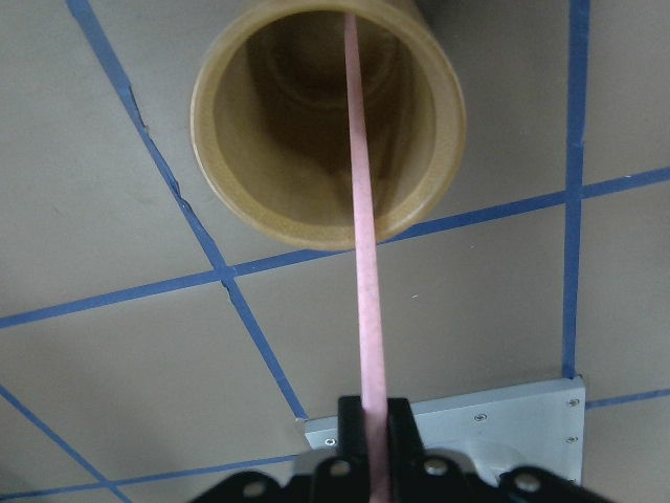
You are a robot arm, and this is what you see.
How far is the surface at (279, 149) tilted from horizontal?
89 deg
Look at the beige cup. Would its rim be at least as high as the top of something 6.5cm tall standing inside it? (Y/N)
Y
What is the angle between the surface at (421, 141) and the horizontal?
90 deg
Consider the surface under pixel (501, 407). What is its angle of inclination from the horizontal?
2 deg
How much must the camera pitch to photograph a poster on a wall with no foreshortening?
52 deg
